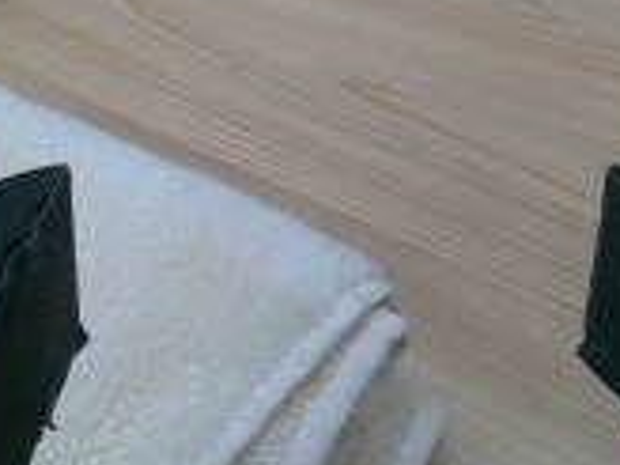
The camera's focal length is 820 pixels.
nearer of pixel (516, 289) and pixel (17, 247): Pixel (17, 247).
pixel (606, 32) depth: 26.4 centimeters.
distance between pixel (550, 429) and pixel (107, 323): 10.3 centimeters.
pixel (425, 300) distance from lens: 21.4 centimeters.
pixel (202, 330) camera distance: 15.5 centimeters.
